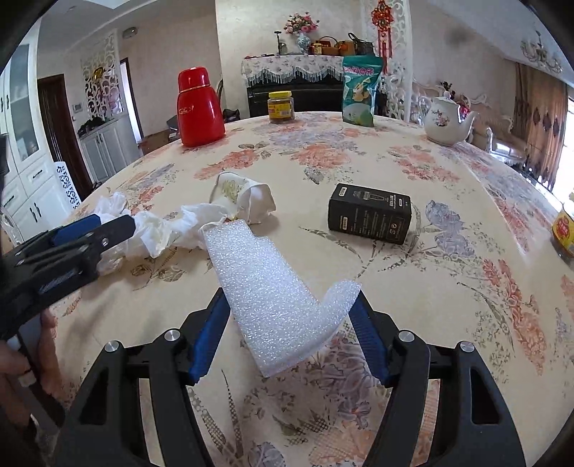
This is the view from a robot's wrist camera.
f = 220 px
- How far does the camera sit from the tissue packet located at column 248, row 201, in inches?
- ~9.1 inches
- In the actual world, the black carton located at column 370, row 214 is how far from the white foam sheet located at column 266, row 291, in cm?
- ~14.7 centimeters
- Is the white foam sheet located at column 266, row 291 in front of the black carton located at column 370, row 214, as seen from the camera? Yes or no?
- yes
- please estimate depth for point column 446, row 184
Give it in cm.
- ~30.9 centimeters
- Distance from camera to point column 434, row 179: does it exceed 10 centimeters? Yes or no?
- yes
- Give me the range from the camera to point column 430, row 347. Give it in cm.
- ~6.5 centimeters
